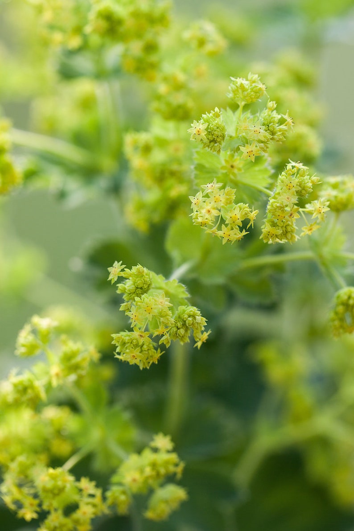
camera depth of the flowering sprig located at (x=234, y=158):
194 mm.
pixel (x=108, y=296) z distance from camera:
261 mm.
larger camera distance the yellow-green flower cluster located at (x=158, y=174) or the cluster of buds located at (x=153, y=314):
The yellow-green flower cluster.
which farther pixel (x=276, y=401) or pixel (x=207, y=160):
Pixel (x=276, y=401).
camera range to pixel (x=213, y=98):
256 mm.
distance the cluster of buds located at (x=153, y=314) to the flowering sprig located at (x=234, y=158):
38 mm.
